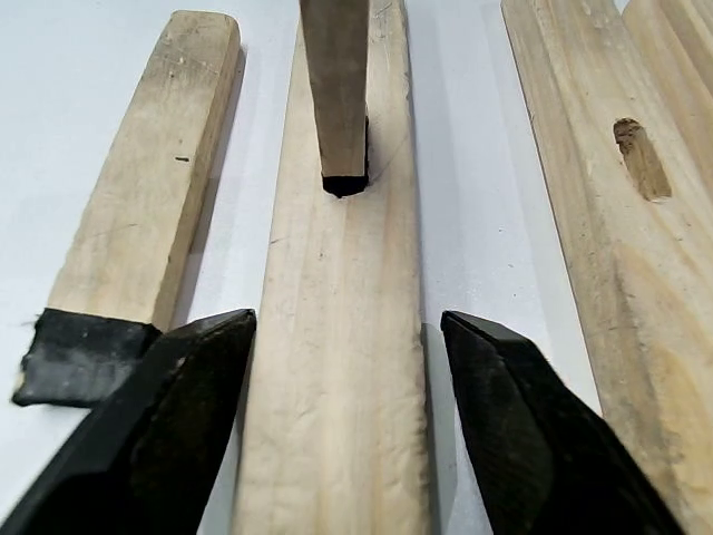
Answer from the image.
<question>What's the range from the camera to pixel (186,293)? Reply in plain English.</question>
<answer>The camera is separated from pixel (186,293) by 110 mm.</answer>
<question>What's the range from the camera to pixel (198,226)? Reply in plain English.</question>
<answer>The camera is separated from pixel (198,226) by 119 mm.</answer>
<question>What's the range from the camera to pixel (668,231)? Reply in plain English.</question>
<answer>The camera is separated from pixel (668,231) by 99 mm.</answer>
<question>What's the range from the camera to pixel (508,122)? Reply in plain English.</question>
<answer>The camera is separated from pixel (508,122) by 147 mm.</answer>
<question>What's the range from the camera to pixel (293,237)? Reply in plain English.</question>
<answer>The camera is separated from pixel (293,237) by 94 mm.</answer>
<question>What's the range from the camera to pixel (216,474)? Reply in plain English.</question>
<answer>The camera is separated from pixel (216,474) by 75 mm.</answer>
